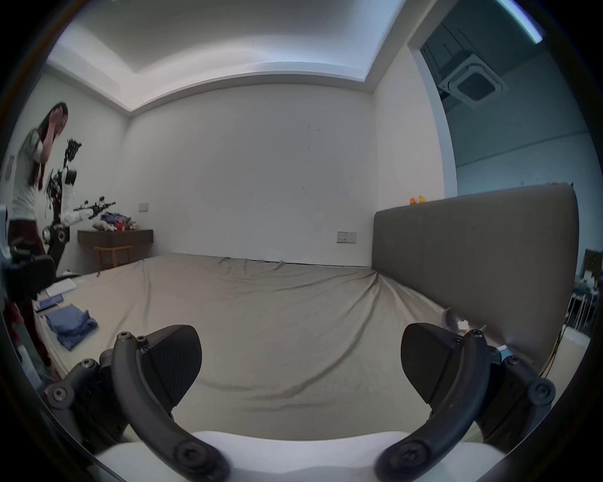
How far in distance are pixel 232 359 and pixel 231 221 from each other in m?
1.329

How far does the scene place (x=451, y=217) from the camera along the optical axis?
58.4 centimetres

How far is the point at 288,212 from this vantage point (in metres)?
1.512

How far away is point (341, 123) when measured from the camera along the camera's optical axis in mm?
1439

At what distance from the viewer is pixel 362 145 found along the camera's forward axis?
1.454 meters

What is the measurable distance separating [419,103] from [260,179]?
137.7 centimetres

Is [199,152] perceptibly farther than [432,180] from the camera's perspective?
Yes

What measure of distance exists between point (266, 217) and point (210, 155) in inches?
33.90

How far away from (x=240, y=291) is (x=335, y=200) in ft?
3.555

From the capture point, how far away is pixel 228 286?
864 millimetres

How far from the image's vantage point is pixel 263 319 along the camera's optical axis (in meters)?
0.575

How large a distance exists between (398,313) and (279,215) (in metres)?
1.187

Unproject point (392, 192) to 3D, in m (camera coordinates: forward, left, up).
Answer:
(1.228, -0.701, 0.373)

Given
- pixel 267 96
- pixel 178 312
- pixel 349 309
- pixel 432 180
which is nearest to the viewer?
pixel 178 312

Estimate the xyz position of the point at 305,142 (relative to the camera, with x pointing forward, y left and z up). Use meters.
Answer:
(1.459, -0.038, 0.897)

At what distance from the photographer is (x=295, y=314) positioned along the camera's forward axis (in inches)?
24.69

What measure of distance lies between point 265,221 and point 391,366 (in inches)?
54.62

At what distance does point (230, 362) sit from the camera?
0.342 metres

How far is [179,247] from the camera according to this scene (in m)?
1.525

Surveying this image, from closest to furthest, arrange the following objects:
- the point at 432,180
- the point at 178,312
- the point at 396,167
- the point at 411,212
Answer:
the point at 178,312
the point at 432,180
the point at 411,212
the point at 396,167

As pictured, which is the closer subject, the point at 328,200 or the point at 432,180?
the point at 432,180

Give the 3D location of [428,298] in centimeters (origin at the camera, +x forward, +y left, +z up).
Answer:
(70.7, -62.4, -28.4)
